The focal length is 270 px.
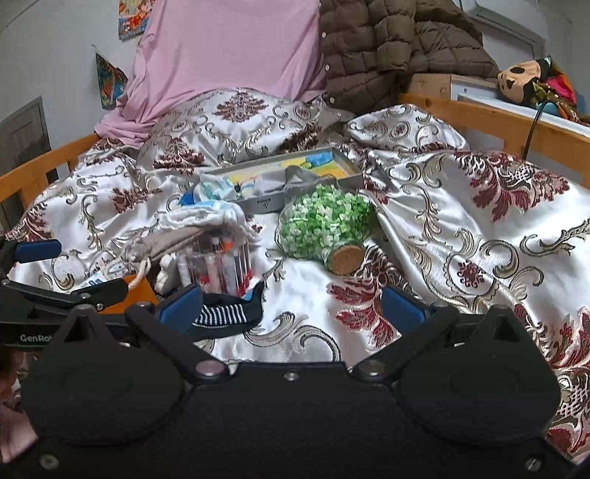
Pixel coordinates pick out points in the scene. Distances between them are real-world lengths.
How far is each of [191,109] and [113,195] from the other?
1.612ft

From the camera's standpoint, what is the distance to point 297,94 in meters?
0.972

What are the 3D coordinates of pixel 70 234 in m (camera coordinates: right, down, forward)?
(-0.351, 0.011, 0.326)

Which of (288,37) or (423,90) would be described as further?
(288,37)

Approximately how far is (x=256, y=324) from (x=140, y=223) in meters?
0.348

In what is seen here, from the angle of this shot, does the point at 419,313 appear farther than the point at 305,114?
No

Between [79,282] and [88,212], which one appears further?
[88,212]

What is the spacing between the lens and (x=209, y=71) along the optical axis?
3.081ft

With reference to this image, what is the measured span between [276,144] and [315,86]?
1.609 feet

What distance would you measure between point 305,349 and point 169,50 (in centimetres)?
121.4

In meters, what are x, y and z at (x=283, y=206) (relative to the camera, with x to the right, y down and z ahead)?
(-0.017, -0.035, 0.429)

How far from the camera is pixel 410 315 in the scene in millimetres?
94

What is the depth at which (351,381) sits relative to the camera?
2.00 inches

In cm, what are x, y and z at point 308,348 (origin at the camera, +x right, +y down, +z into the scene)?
(1.1, 8.4, 17.9)

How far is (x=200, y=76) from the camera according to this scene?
3.075 ft

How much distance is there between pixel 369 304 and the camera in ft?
0.686

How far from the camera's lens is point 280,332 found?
0.192 meters

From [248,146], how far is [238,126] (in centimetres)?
8.0

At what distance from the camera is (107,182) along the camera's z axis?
1.623 feet

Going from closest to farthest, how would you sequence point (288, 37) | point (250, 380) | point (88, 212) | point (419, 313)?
point (250, 380) → point (419, 313) → point (88, 212) → point (288, 37)

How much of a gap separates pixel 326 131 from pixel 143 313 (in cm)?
71.6

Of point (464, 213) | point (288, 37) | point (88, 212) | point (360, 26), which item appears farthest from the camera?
point (288, 37)

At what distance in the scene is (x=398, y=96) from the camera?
76.2 centimetres
